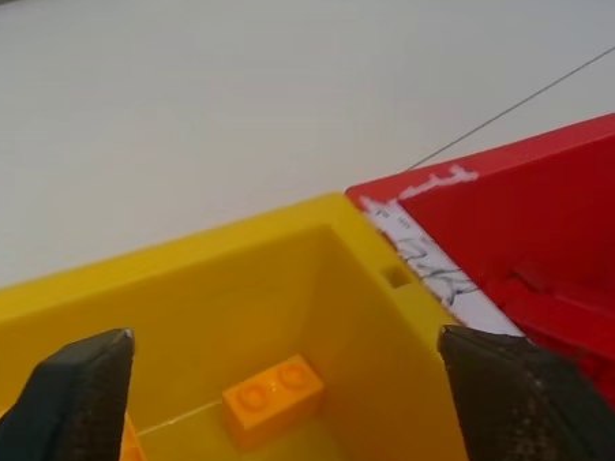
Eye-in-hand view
Horizontal move in the image needed to bring the yellow bin at column 150, row 281 to the small orange-yellow studded block at column 274, row 398: right.
Considering only the image's vertical axis, the way the yellow bin at column 150, row 281 lies from the small orange-yellow studded block at column 274, row 398 is up.
